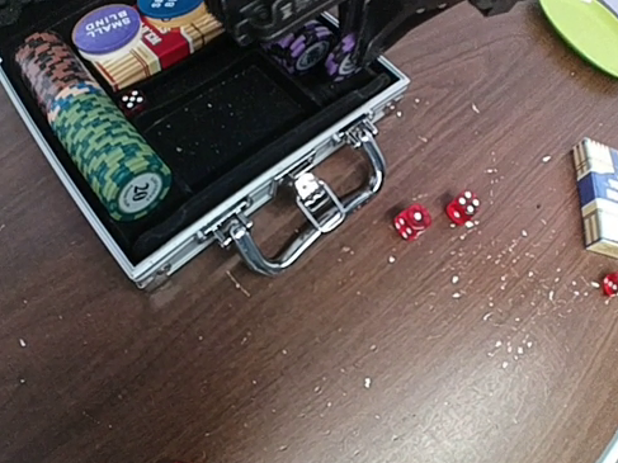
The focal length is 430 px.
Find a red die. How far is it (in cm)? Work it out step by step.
Location: (411, 221)
Edge pixels: (400, 233), (425, 208)
Size in the image = √((425 - 400)² + (233 - 208)²) = 35 px
Real size ≈ 2.1 cm
Distance = focal length · real size / size in the image = 430 · 2.1 / 35 = 25.8 cm
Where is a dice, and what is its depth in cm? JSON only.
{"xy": [617, 284], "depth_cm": 25.0}
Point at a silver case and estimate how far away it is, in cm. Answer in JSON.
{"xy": [225, 225], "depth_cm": 21.0}
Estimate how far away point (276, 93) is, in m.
0.267
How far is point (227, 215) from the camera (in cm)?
20.9
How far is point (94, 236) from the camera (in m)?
0.230
